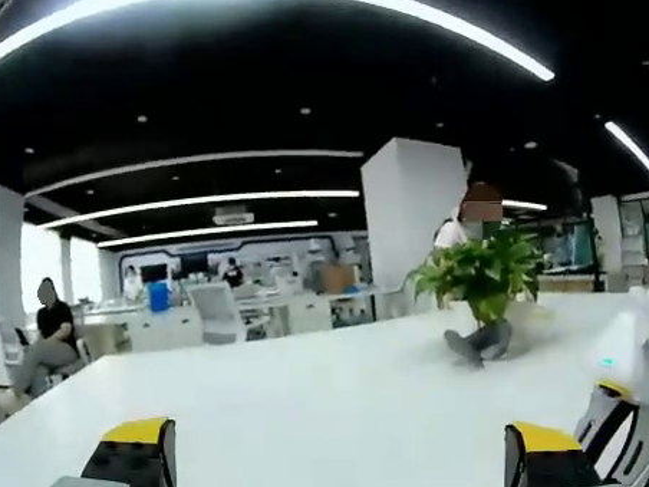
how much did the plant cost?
can't tell from the photo
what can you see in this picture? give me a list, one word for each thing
table, plant, people, chairs, lights, pillar, ceiling, gripper, desks
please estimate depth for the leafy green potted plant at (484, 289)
0.64 meters
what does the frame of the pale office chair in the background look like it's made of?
plastic, by the look of it
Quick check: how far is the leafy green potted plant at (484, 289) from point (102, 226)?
6.16 meters
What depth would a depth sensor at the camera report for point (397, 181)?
3.32 meters
